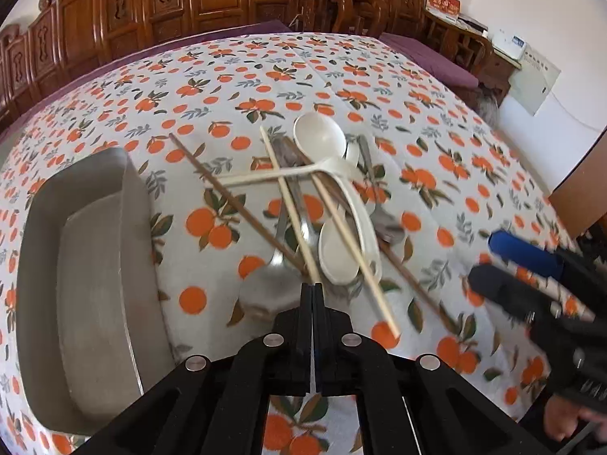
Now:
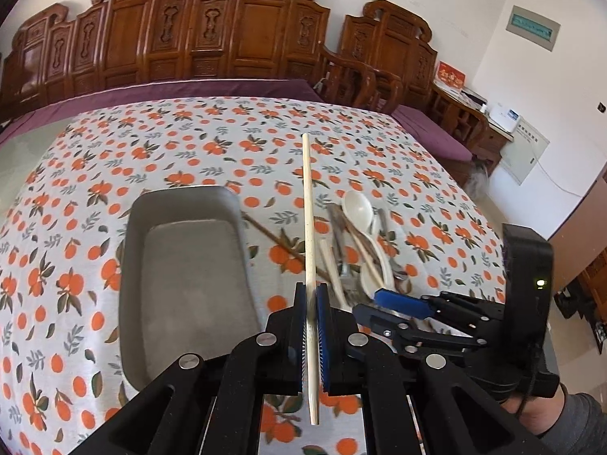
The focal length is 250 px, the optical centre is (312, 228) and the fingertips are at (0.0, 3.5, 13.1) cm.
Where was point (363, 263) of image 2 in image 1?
[328, 218]
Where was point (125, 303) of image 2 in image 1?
[28, 317]
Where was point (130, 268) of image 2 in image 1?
[34, 274]
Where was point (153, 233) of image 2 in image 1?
[69, 225]
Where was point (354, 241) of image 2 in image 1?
[314, 185]
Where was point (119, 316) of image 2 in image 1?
[17, 336]
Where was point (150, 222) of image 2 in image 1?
[63, 212]
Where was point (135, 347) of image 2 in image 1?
[46, 369]
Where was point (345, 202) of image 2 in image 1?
[297, 129]
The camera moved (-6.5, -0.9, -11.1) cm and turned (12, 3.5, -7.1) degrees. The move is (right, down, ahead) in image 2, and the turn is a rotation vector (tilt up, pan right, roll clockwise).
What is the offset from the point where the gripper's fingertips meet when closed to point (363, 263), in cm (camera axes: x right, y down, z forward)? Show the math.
Match in image 1: (328, 218)
Lens distortion: small
Without the rotation = (328, 218) rotated by (-12, -3.5, 7.1) degrees = (311, 272)
Disparity in x = 311 - 363 = -52 px
Pixels from centre = 311 - 312 = -1 px
Depth = (focal length * move right - pixels from centre * move ahead) / disparity = (250 * (-6.5) - (-1) * (-11.1)) / (-52) = (-1625 - 11.1) / (-52) = -1636.1 / (-52) = 31.5 cm
Right of the camera = (x - centre x) * depth / focal length = (363 - 312) * 31.5 / 250 = 6.4 cm
Down from the camera = (y - centre y) * depth / focal length = (263 - 228) * 31.5 / 250 = 4.4 cm
Offset = (right, down, depth) - fingertips = (6.4, 4.4, 31.5) - (0.0, 3.5, 13.1) = (6.4, 0.9, 18.4) cm
Between the fingers? no
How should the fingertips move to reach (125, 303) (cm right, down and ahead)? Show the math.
Match in image 1: (28, 317)
Lens distortion: too large to triangulate
Depth by eye ~ 16.4 cm
Right of the camera ~ -16.0 cm
Down from the camera ~ 6.4 cm
Offset = (right, down, depth) - fingertips = (-16.0, 6.4, 16.4) - (0.0, 3.5, 13.1) = (-16.0, 2.9, 3.3) cm
Between the fingers? no
